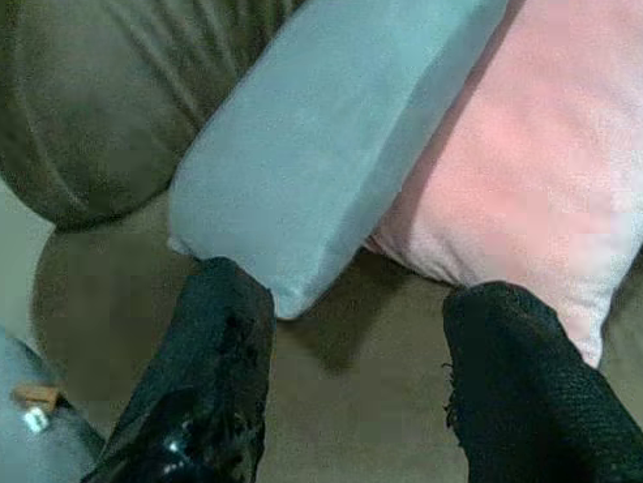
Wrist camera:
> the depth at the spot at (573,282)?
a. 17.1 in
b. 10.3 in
a. 17.1 in
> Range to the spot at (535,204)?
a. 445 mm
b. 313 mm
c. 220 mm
a. 445 mm
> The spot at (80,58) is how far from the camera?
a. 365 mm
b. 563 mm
b. 563 mm
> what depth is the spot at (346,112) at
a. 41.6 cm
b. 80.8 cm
a. 41.6 cm
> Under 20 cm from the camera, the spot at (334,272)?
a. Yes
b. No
b. No
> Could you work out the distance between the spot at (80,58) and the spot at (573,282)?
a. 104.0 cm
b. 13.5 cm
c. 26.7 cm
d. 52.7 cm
d. 52.7 cm
